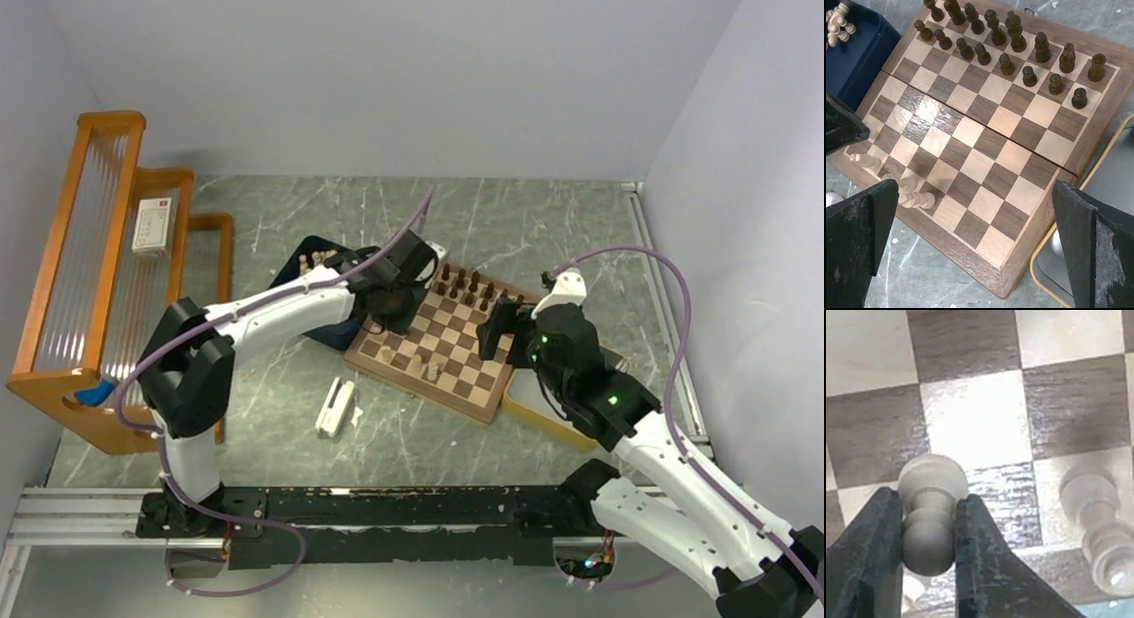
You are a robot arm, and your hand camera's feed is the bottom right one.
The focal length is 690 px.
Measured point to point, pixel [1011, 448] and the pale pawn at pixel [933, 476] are 5.9 cm apart.
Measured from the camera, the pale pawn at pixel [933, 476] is 15.7 cm away.
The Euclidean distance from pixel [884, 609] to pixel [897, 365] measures 10.9 cm.
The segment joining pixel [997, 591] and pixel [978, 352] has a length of 12.0 cm.
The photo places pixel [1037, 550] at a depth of 22.7 cm.
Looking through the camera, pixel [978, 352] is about 20.0 cm away.
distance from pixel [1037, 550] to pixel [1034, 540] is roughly 0.4 cm
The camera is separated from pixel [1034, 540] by 22.5 cm.
